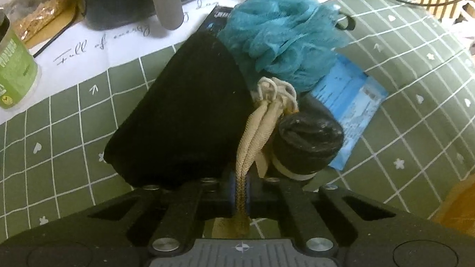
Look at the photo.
**Question:** If a hand at the photo's centre retreats from the blue packet at pixel (x=352, y=101), does it go left or right?
(A) right
(B) left
**Answer:** B

**Question:** If someone accidentally deleted half the image and the blue packet at pixel (x=352, y=101) survived, which half went, left or right?
(A) right
(B) left
**Answer:** B

**Question:** After applying np.flipud to the image, which would appear higher, the blue packet at pixel (x=352, y=101) or the black roll?
(A) the blue packet
(B) the black roll
**Answer:** B

**Question:** Reading the picture downward from its upper edge, which comes last, the blue packet at pixel (x=352, y=101) or the black roll?
(A) the blue packet
(B) the black roll
**Answer:** B

**Question:** At a constant speed, which of the black roll or the blue packet at pixel (x=352, y=101) would the camera reach later if heading straight for it?
(A) the black roll
(B) the blue packet
**Answer:** B

